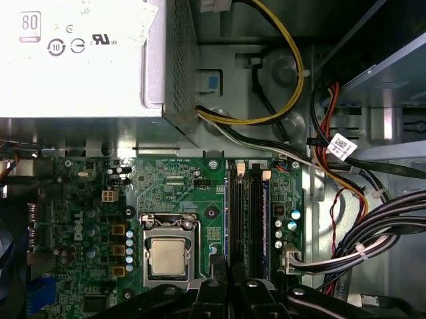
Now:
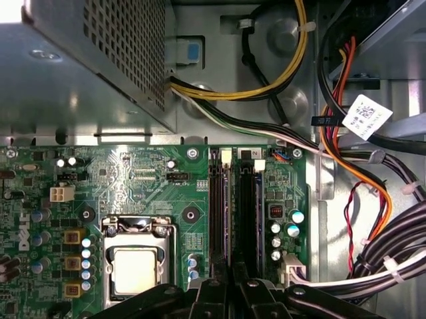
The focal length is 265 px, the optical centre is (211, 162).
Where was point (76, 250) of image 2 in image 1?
[119, 240]
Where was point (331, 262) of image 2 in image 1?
[322, 251]
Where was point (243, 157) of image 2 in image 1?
[253, 169]
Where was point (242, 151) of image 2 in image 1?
[253, 164]
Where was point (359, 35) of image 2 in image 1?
[342, 80]
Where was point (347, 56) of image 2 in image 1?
[333, 94]
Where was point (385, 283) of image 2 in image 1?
[355, 260]
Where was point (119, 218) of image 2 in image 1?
[155, 215]
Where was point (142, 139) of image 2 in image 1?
[172, 152]
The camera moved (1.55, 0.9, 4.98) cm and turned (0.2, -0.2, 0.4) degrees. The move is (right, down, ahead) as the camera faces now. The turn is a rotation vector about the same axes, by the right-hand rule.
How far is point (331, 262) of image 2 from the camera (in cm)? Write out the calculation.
In image 1: (322, 251)
Lens distortion: small
Corrected for the turn = (322, 251) rotated by (-0.2, 0.2, -0.4) degrees = (324, 251)
Parallax in y = 251 − 262 = -11 px
Pixels from centre = 251 − 162 = 89 px
Depth = (focal length × move down − pixels from centre × move ahead) ÷ parallax = (265 × 0.9 − 89 × 4.98) ÷ (-11) = (238.5 − 443.22) ÷ (-11) = -204.72 ÷ (-11) = 18.6 cm
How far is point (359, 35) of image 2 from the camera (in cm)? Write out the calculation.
In image 1: (342, 80)
Lens distortion: small
Corrected for the turn = (342, 80) rotated by (-0.2, 0.2, -0.4) degrees = (342, 80)
Parallax in y = 80 − 35 = 45 px
Pixels from centre = 80 − 162 = -82 px
Depth = (focal length × move down − pixels from centre × move ahead) ÷ parallax = (265 × 0.9 − (-82) × 4.98) ÷ 45 = (238.5 − (-408.36)) ÷ 45 = 646.86 ÷ 45 = 14.4 cm
